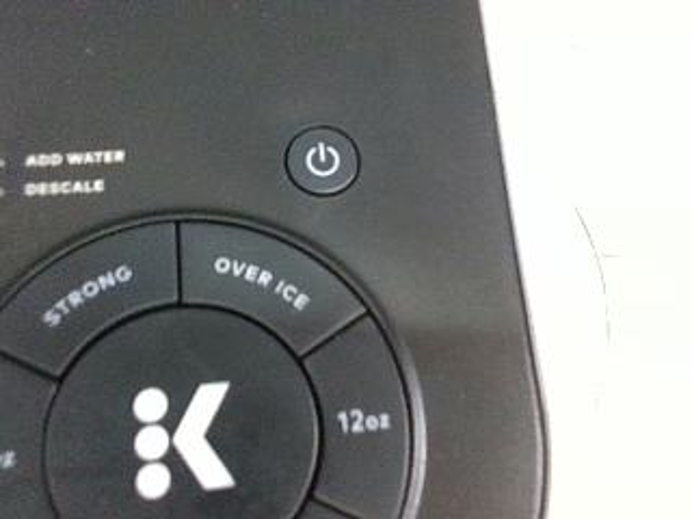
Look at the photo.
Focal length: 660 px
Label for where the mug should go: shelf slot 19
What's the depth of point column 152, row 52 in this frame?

10.9 cm

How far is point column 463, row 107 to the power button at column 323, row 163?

2.6 cm

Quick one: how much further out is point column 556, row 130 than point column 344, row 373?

36.1 cm

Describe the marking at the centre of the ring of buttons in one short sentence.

It is a white K-shaped logo whose upright is made of three stacked dots.

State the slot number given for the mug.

Slot 19

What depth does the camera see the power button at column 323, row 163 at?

10.8 cm

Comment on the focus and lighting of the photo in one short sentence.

The image is soft and grainy, with the white area on the right overexposed.

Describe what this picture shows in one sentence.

A close-up of the dark control panel of a coffee maker, with a round power button, a ring of brew buttons around a white K logo, and a bright white surface to the right.

